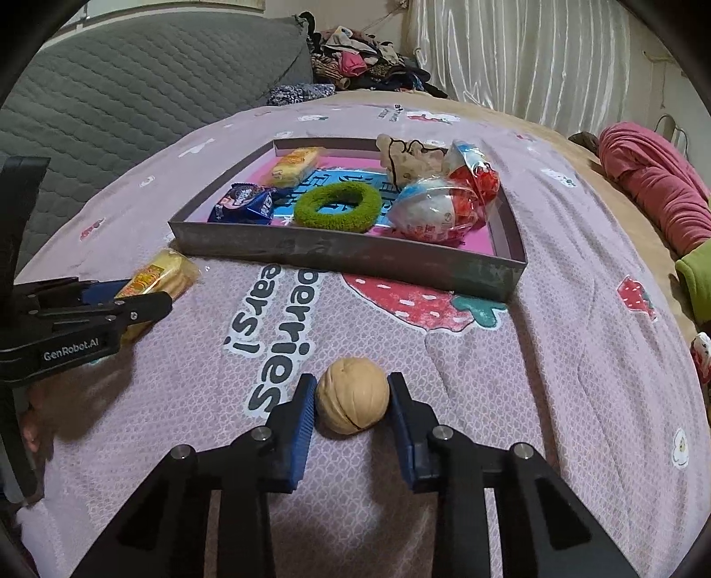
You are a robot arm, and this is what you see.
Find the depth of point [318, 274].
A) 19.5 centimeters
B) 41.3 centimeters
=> A
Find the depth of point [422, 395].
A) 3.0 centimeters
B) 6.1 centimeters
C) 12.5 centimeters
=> C
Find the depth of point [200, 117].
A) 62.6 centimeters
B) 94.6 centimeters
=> A
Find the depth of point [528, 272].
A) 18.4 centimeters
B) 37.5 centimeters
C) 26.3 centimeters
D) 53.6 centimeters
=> A
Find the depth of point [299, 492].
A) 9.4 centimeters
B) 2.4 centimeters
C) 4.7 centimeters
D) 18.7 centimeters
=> A
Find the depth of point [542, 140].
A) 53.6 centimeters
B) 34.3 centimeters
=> A
